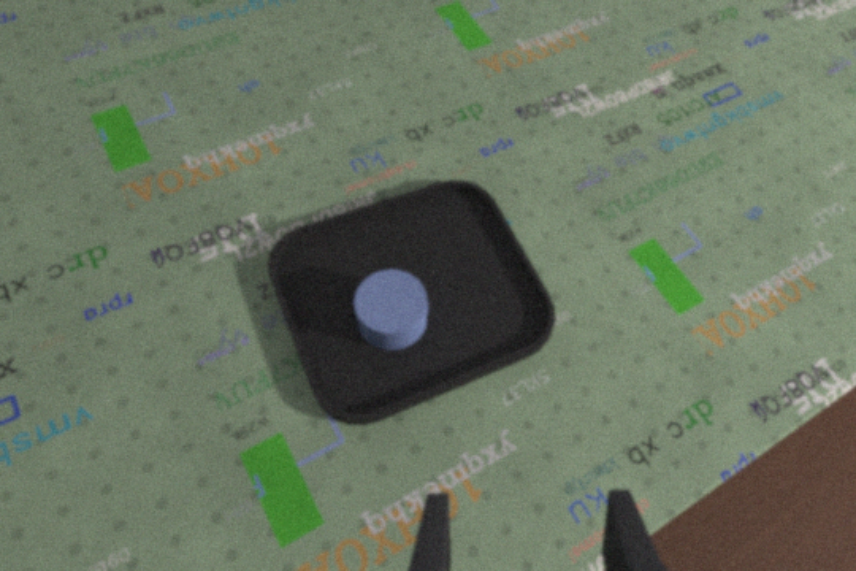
In the photo, the cap at 390,310 is found to the left of the gripper.
Counting only the direction the gripper points, the cap at 390,310 is ahead of the jaw tips by 255 millimetres.
The distance from the fingertips to the tray at 460,281 is 317 millimetres.
